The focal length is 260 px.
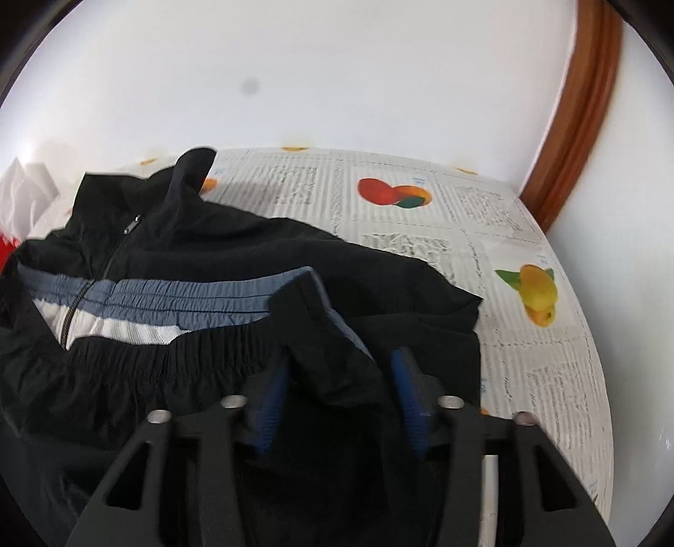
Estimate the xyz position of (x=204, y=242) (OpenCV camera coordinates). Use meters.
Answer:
(-0.106, -0.033, 0.177)

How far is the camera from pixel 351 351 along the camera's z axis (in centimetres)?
11.7

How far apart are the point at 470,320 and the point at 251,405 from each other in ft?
0.424

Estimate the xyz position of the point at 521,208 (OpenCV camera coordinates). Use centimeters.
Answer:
(24.1, -10.3, 28.0)

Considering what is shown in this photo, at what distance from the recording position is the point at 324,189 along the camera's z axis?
10.13 inches

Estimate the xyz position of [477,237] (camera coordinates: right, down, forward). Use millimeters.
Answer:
(133, -46, 229)

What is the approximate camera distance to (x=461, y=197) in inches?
10.63

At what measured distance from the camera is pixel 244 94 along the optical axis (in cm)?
25.1

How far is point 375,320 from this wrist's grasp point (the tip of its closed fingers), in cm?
2.5

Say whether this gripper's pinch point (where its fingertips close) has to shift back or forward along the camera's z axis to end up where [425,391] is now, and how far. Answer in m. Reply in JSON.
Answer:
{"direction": "back", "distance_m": 0.049}

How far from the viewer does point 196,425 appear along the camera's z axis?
0.060 metres

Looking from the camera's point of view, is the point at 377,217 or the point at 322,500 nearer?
the point at 322,500

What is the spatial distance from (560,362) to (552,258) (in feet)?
0.440

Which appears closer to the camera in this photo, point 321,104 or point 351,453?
point 351,453

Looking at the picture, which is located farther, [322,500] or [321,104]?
[321,104]

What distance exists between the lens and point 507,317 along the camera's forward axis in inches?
6.98

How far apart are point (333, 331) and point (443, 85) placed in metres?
0.322

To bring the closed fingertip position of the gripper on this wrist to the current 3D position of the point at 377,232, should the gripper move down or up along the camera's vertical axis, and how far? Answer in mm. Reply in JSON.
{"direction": "up", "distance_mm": 81}

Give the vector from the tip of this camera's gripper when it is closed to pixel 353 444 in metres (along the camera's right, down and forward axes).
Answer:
(0.003, 0.037, -0.026)

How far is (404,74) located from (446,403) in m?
0.336

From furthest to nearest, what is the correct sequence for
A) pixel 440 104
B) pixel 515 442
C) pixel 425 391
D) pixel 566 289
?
pixel 440 104, pixel 566 289, pixel 425 391, pixel 515 442

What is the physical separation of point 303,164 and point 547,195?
0.369m

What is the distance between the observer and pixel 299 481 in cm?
9.3

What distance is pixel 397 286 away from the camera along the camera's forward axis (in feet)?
0.515

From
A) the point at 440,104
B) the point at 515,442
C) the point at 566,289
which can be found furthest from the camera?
the point at 440,104

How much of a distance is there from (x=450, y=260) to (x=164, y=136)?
1.395 feet

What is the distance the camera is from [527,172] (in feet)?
1.023
